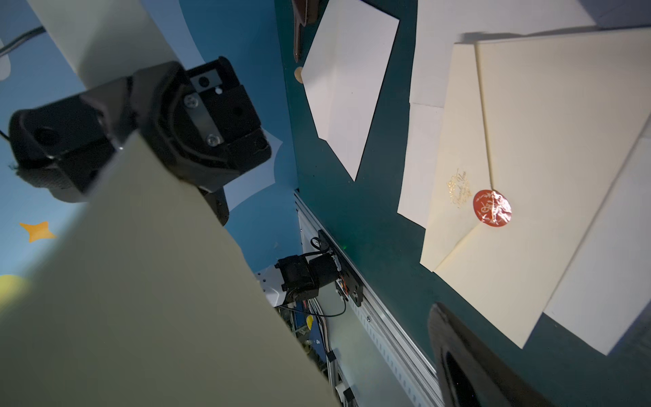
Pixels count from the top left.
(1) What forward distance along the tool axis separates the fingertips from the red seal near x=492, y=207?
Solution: 3.9 in
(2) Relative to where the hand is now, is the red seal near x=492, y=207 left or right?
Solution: Right
